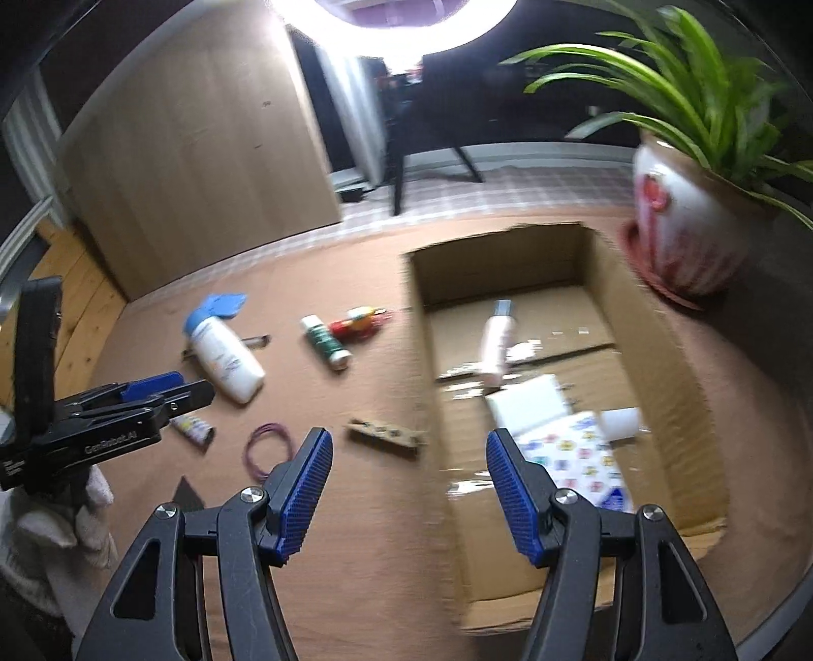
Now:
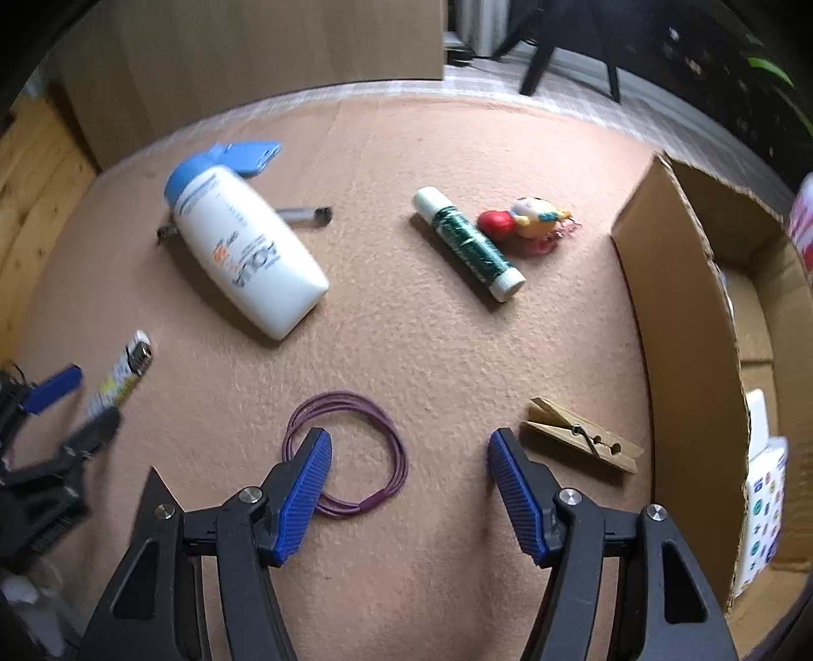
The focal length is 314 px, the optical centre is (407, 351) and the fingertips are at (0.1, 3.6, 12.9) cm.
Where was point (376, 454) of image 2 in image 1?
[281, 450]
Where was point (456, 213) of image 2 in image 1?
[319, 327]
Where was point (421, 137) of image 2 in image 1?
[316, 279]
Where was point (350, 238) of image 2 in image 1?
[276, 349]
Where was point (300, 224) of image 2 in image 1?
[255, 345]
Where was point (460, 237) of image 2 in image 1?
[317, 341]
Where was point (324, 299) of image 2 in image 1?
[263, 382]
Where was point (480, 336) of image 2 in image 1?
[330, 388]
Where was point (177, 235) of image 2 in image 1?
[194, 355]
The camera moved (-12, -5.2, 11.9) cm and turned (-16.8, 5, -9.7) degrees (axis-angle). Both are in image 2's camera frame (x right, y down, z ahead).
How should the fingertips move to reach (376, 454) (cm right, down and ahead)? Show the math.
In image 1: (281, 450)
Lens distortion: too large to triangulate
Depth by eye ≈ 12.4 cm
Right of the camera = (x - centre x) · depth / focal length = (376 - 407) · 12.4 / 314 = -1.2 cm
Down from the camera = (y - centre y) · depth / focal length = (454 - 351) · 12.4 / 314 = 4.1 cm
From the fingertips = (right, down, depth) - fingertips = (-1.2, 4.1, 12.4) - (0.1, 3.6, 12.9) = (-1.3, 0.5, -0.5) cm
Between the fingers? yes
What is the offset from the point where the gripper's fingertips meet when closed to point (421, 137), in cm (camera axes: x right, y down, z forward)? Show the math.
In image 1: (316, 279)
Lens distortion: too large to triangulate
Depth by eye ≈ 18.2 cm
Right of the camera ≈ 1.0 cm
Down from the camera ≈ -14.9 cm
From the fingertips = (right, down, depth) - fingertips = (1.0, -14.9, 18.2) - (0.1, 3.6, 12.9) = (0.9, -18.5, 5.3) cm
Between the fingers? no
